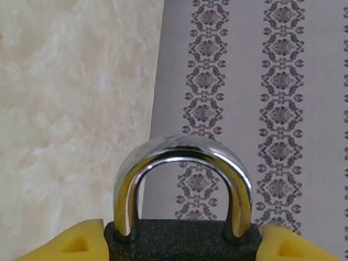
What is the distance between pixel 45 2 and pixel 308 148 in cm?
46.7

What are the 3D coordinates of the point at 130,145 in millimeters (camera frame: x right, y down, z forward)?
(-63, 21, 631)

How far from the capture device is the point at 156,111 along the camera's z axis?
77.5cm

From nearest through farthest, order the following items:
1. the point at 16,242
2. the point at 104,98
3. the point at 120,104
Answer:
the point at 16,242
the point at 104,98
the point at 120,104

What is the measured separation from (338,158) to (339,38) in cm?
20.0

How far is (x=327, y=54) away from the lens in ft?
2.334

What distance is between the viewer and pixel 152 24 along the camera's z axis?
2.288 ft

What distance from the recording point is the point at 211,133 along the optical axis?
2.441ft

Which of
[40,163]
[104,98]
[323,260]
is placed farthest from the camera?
[104,98]

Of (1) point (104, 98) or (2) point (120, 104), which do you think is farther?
(2) point (120, 104)

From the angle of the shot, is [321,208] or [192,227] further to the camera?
[321,208]

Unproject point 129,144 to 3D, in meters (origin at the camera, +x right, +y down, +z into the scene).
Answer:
(-0.064, 0.020, 0.631)

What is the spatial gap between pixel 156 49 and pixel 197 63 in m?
0.087

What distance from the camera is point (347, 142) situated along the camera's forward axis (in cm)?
67.9

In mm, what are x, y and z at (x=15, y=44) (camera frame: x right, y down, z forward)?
(-138, -75, 374)

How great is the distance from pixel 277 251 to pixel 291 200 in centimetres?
63.3

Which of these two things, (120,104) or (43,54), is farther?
(120,104)

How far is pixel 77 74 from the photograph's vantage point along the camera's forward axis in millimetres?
479

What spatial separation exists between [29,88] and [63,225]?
0.508ft

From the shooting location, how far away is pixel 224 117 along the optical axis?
0.743 m

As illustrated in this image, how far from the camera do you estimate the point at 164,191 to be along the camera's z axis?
745mm

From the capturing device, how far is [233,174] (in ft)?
0.268

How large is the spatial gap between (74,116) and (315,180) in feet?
1.319
